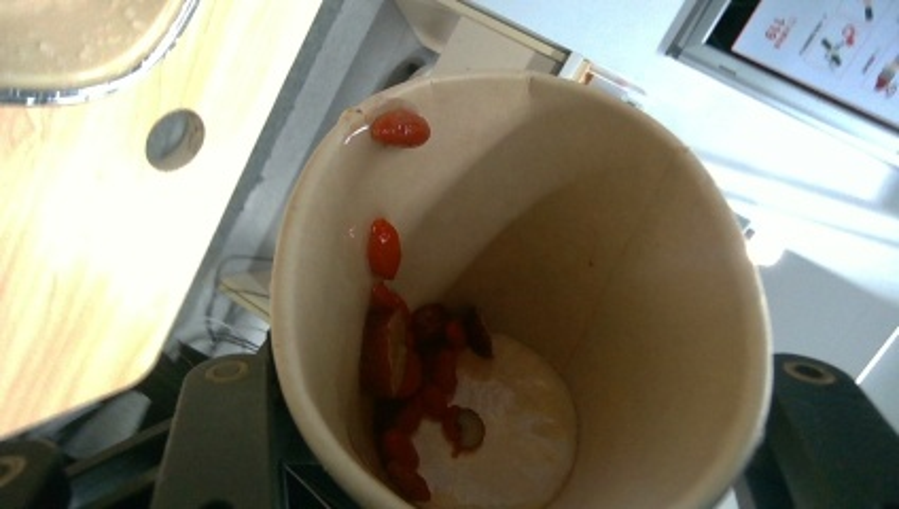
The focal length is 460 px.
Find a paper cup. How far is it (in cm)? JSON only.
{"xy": [554, 206], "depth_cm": 11.6}
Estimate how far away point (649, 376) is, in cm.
9.3
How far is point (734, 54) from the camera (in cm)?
120.6
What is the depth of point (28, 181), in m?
0.26
